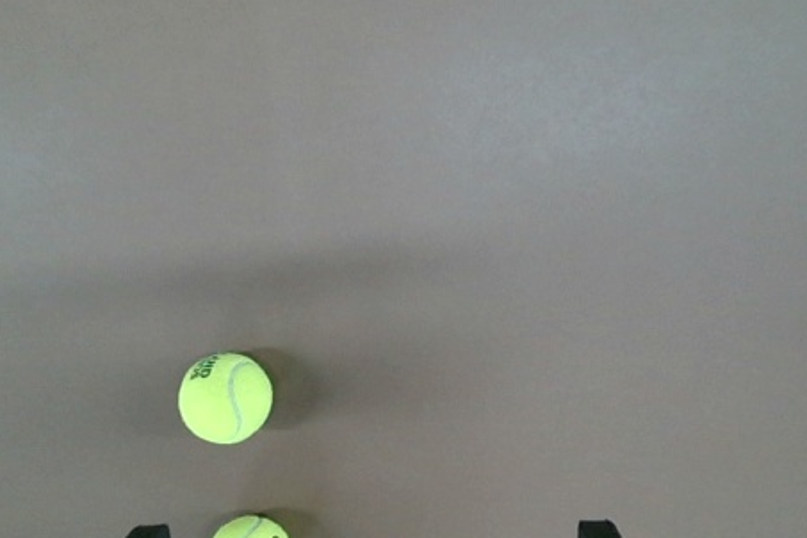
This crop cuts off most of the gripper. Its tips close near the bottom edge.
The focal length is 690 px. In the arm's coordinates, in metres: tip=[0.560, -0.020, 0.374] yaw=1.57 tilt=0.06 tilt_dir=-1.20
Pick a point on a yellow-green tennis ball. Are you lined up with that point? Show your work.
Yellow-green tennis ball: pixel (225, 389)
Spot straight below the gripper: (431, 294)
Offset right in the image ~ -0.145 m
Offset up in the image ~ -0.058 m
Image right, in the arm's axes = (cos(yaw), sin(yaw)) = (cos(1.57), sin(1.57)) = (0.001, 1.000)
Image up, in the arm's axes = (-sin(yaw), cos(yaw)) = (-1.000, 0.001)
Move = offset right * image right + offset up * image up = -0.145 * (0.001, 1.000) + (-0.058) * (-1.000, 0.001) = (0.058, -0.145) m
Goal = tip + move = (0.560, -0.020) + (0.058, -0.145) = (0.618, -0.165) m
Length of the move = sqrt(0.058**2 + (-0.145)**2) = 0.156 m
Lined up (within 0.02 m)? 0.156 >= 0.02, so no
